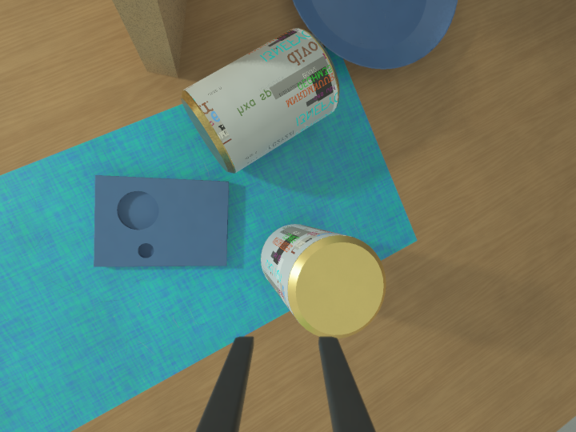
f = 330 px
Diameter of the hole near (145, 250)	13 mm
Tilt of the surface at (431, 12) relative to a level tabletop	31 deg
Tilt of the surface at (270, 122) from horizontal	34 deg
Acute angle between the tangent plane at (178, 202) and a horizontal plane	0 deg
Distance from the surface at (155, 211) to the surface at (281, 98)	146 mm
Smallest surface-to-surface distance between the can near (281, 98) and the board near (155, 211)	12 mm
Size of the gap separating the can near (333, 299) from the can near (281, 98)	64 mm
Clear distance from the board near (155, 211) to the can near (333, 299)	32 mm
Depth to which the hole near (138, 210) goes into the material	5 mm
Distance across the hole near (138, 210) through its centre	33 mm
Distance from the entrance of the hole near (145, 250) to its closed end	6 mm
